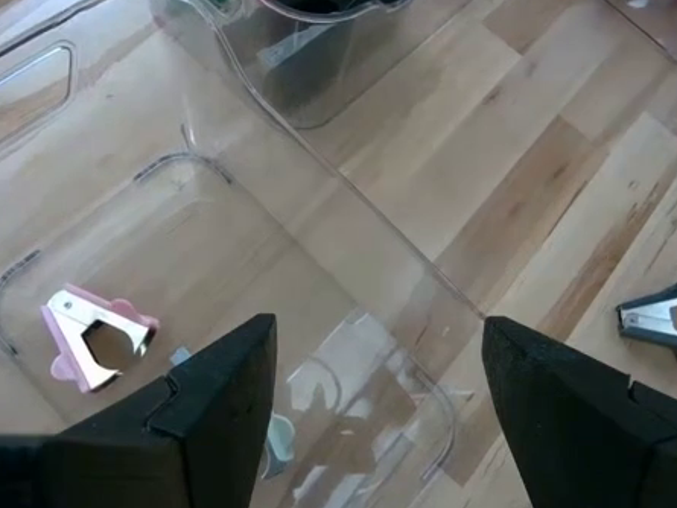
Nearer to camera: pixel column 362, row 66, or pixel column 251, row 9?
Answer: pixel column 251, row 9
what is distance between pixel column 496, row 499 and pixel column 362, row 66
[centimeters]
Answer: 27.2 centimetres
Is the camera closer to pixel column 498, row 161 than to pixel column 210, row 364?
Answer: no
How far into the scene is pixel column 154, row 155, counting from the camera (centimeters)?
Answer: 28.8 centimetres
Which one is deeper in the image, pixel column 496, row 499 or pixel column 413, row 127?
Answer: pixel column 413, row 127
